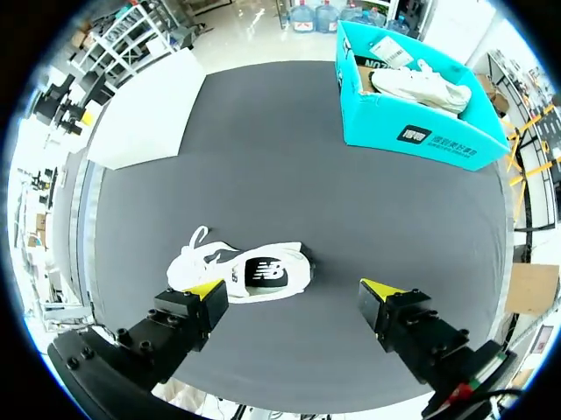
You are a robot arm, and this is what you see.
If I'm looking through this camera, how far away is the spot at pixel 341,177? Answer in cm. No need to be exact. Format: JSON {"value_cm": 34}
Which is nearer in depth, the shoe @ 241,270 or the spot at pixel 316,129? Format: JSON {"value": "shoe @ 241,270"}
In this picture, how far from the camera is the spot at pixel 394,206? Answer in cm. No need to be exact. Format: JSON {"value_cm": 33}
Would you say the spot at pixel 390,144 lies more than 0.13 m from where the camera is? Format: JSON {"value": true}
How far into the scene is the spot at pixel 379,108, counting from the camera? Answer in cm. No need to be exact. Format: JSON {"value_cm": 22}
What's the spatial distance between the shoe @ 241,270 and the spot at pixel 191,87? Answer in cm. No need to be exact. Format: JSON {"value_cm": 50}
